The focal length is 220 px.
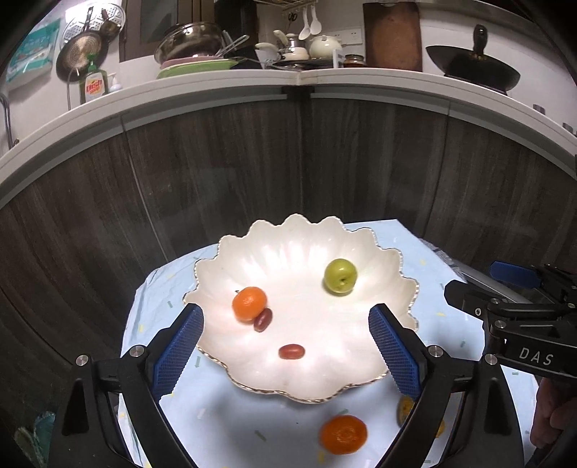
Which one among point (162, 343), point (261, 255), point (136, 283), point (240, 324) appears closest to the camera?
point (162, 343)

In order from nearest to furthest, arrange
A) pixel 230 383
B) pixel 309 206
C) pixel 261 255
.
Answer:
pixel 230 383 < pixel 261 255 < pixel 309 206

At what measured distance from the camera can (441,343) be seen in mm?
224

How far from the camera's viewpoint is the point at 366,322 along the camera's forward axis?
0.27 meters

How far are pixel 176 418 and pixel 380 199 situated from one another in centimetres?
57.3

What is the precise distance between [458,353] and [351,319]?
16.9 cm

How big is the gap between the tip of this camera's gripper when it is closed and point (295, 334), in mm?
156

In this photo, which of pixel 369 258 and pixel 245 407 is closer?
pixel 245 407

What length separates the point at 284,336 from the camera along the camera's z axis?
0.26m

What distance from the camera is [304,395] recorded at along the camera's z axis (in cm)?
16.2

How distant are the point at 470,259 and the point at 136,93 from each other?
737 mm

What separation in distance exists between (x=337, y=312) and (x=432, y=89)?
428 mm

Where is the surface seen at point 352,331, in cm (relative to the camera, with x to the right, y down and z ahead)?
(8.6, 11.1, 26.1)

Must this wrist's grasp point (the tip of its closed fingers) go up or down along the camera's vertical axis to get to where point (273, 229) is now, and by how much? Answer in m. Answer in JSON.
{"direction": "up", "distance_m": 0.060}

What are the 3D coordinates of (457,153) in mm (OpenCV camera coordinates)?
(336, -177, 307)

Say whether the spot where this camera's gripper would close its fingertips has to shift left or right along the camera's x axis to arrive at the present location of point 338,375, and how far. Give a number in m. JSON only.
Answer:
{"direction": "right", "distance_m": 0.058}

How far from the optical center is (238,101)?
0.40 meters

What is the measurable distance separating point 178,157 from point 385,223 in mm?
450

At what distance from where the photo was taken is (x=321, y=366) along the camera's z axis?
0.738 ft

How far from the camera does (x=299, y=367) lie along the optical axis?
226mm

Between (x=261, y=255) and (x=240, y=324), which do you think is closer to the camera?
(x=240, y=324)

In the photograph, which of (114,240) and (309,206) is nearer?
(114,240)

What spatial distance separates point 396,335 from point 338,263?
0.711ft

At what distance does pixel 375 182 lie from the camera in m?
0.48

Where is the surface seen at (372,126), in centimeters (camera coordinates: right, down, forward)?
(19.4, -26.4, 41.7)

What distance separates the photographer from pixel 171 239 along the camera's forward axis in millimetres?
430

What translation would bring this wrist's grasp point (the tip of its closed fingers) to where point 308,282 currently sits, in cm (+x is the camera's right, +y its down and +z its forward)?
(3.6, 2.3, 20.4)
